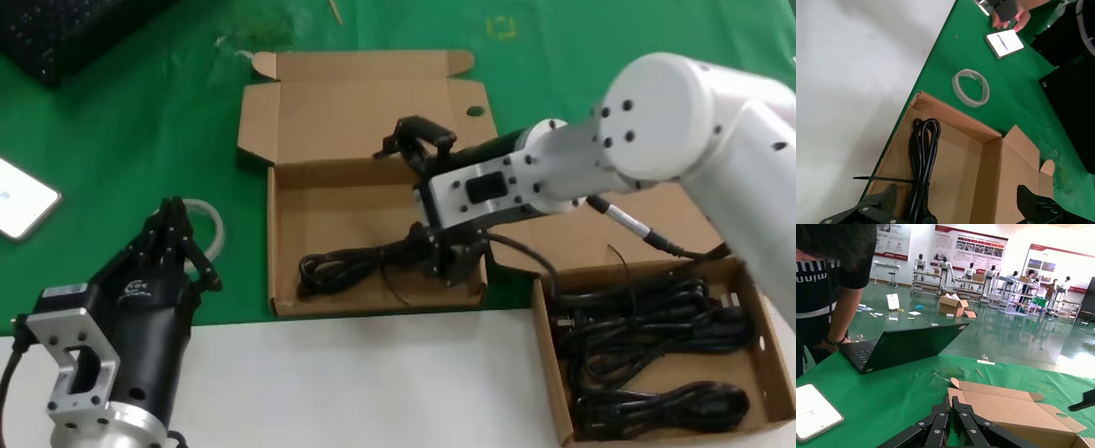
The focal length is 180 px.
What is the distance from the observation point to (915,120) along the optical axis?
32.1 centimetres

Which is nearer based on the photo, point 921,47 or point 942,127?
point 942,127

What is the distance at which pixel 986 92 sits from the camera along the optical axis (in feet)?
1.415

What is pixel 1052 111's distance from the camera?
571 millimetres

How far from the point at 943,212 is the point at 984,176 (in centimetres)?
9.8

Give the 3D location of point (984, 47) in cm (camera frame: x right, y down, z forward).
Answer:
(10.4, -18.3, 50.7)

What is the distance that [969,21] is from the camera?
518 millimetres

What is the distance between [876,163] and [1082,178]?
56.5 centimetres

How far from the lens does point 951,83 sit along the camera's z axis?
0.400 m

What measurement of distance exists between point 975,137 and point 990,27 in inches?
14.78

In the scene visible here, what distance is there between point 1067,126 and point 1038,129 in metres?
0.125

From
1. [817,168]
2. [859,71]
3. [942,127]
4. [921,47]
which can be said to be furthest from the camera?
[921,47]

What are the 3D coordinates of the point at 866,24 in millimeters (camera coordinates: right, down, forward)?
(-152, -167, 343)

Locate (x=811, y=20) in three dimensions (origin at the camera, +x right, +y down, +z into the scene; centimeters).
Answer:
(-21.9, -15.1, 29.5)

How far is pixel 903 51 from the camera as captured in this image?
365mm

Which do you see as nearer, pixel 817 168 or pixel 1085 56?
pixel 817 168

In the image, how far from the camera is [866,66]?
0.315m

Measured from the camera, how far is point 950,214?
0.297 meters

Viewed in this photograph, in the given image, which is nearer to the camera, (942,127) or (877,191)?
(877,191)

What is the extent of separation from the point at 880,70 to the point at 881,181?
0.616 feet

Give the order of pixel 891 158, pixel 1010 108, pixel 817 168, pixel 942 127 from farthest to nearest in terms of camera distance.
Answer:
pixel 1010 108
pixel 942 127
pixel 891 158
pixel 817 168

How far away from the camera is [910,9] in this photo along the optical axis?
1.364ft

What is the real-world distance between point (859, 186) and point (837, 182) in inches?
1.10
